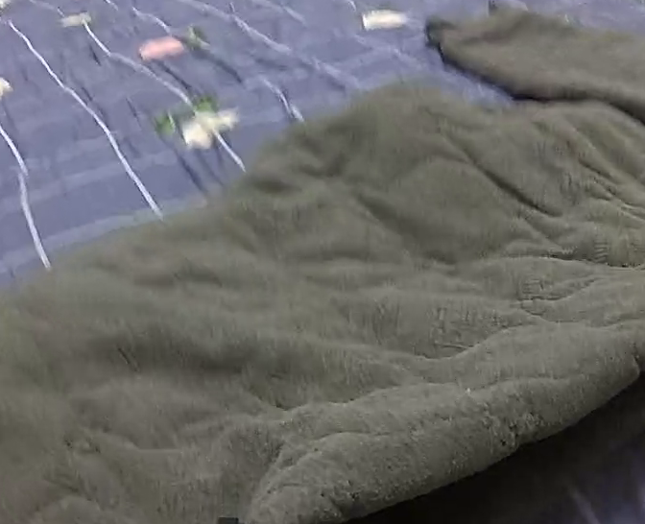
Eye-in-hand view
1. Next: the spot at pixel (466, 189) or the blue checked floral bedspread located at (63, 86), which is closer to the camera?
spot at pixel (466, 189)
2. Tell me the distance between the camera and the spot at pixel (620, 511). Report lengths in inches. Leave out the unit.
8.2
3. Camera distance of the spot at pixel (165, 262), in inches? Leave out the unit.
11.1
4. Which is the more faraway one, the spot at pixel (118, 88) or the spot at pixel (158, 167)?
spot at pixel (118, 88)
5. how far away is the spot at pixel (383, 54) from the camera in this shot
Report lengths in inches. Leave out the unit.
24.5
6. Distance of the spot at pixel (430, 126) from the lens, in inches? Leave out the unit.
13.3
7. In three-dimensional space, how far apart are the blue checked floral bedspread located at (63, 86) and the spot at pixel (430, 126), in inches? Leave out the unit.
16.4
